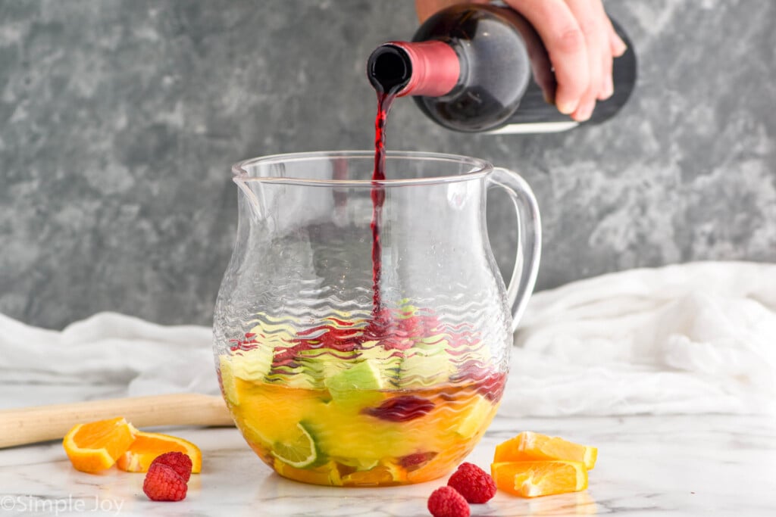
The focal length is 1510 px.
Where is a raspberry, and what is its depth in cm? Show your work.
Position in the image: (473, 483)
Opposite edges: (453, 473), (494, 494)
Apparent size = √((494 - 453)² + (494 - 473)²) = 46 px
Real size ≈ 2.5 cm
Distance = focal length × real size / apparent size = 1510 × 2.5 / 46 = 82.1 cm
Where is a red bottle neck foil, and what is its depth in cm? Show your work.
Position in the image: (430, 68)
Opposite edges: (406, 41), (449, 92)
Apparent size = √((449 - 406)² + (92 - 41)²) = 67 px
Real size ≈ 3.9 cm
Distance = focal length × real size / apparent size = 1510 × 3.9 / 67 = 87.9 cm
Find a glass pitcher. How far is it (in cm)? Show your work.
Position in the image: (369, 314)
Opposite edges: (323, 484), (411, 154)
Apparent size = √((411 - 323)² + (484 - 154)²) = 342 px
Real size ≈ 17.9 cm
Distance = focal length × real size / apparent size = 1510 × 17.9 / 342 = 79.0 cm
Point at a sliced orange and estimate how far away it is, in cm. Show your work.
Position in the image: (544, 450)
Opposite edges: (495, 446), (597, 453)
Apparent size = √((597 - 495)² + (453 - 446)²) = 102 px
Real size ≈ 5.7 cm
Distance = focal length × real size / apparent size = 1510 × 5.7 / 102 = 84.4 cm
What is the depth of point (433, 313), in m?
0.787
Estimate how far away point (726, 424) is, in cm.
96.4
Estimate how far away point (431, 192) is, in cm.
79.1
